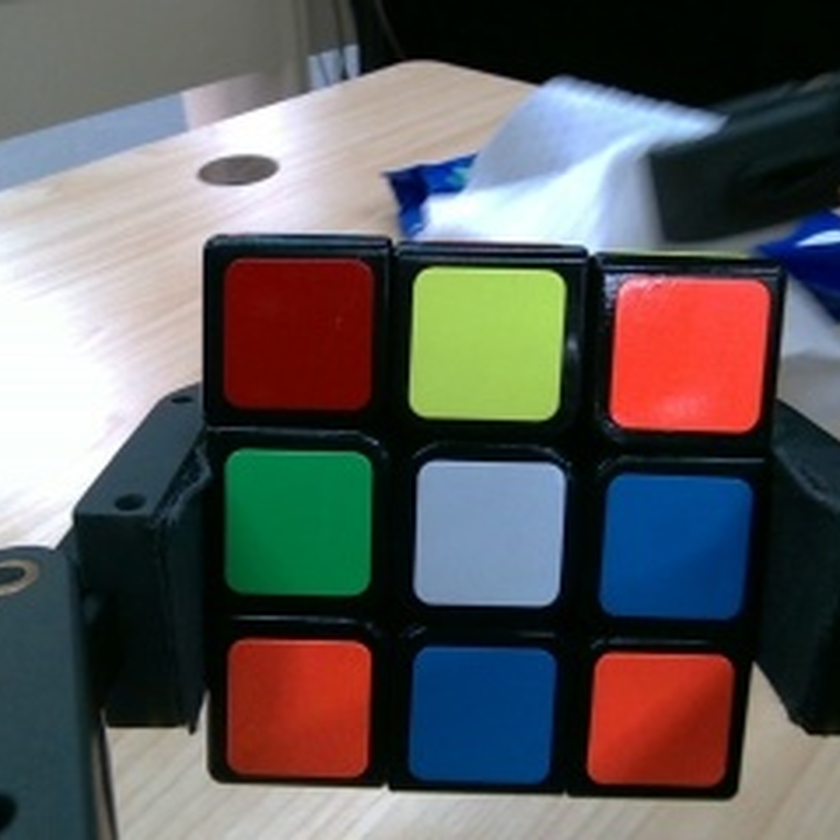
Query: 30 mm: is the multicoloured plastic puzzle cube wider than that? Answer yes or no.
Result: Yes
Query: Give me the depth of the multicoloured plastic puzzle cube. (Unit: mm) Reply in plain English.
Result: I'd estimate 80 mm.
